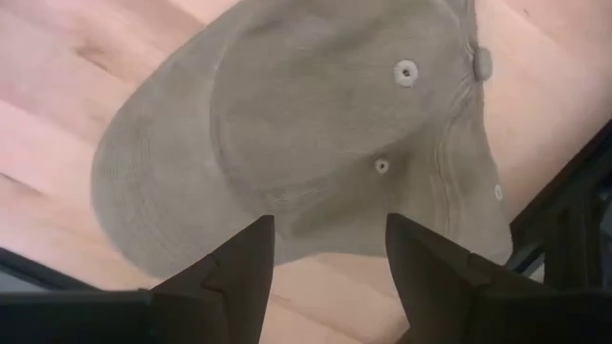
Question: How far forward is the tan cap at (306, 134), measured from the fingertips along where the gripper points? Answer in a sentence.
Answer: The approach-axis offset between the TCP and the tan cap at (306, 134) is 34 millimeters.

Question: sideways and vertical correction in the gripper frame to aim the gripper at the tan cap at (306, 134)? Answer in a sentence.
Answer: The alignment correction needed for the tan cap at (306, 134) in the gripper frame is 9 millimeters to the left and 25 millimeters up.

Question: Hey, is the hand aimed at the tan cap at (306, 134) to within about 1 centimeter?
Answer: No

